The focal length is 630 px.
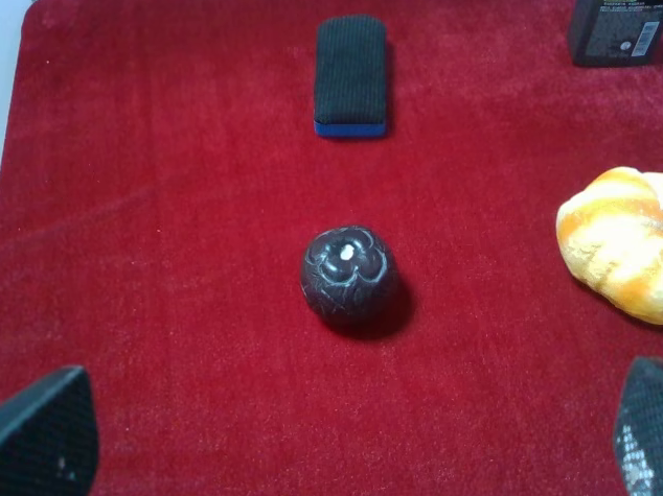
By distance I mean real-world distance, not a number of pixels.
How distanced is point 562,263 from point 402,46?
232 mm

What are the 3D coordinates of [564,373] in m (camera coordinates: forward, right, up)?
(0.378, 0.137, -0.074)

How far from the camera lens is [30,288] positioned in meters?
0.424

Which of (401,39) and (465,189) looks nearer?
(465,189)

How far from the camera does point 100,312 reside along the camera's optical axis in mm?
412

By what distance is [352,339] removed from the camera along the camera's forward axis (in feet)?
1.292

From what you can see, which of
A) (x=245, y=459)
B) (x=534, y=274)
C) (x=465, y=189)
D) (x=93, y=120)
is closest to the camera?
(x=245, y=459)

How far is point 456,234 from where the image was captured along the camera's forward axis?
432mm

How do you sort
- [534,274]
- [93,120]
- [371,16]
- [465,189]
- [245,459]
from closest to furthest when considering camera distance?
[245,459] < [534,274] < [465,189] < [93,120] < [371,16]

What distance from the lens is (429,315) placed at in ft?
1.315

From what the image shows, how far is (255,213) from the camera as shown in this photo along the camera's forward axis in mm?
448

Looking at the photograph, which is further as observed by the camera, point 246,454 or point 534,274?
point 534,274

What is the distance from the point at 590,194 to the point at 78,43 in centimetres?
43.4

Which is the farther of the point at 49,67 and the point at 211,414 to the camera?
the point at 49,67

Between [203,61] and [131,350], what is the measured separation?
26.0 centimetres

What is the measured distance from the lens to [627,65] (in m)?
0.508

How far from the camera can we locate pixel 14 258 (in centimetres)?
43.8

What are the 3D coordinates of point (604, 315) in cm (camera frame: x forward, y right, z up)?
(39.6, 16.8, -4.2)

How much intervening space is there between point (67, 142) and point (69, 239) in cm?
9.3

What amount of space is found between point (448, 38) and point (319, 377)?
315 millimetres

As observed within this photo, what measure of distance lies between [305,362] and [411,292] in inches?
3.22

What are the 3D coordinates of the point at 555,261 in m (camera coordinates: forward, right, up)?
(0.418, 0.146, -0.009)

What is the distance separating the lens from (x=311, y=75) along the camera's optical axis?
52.0 centimetres
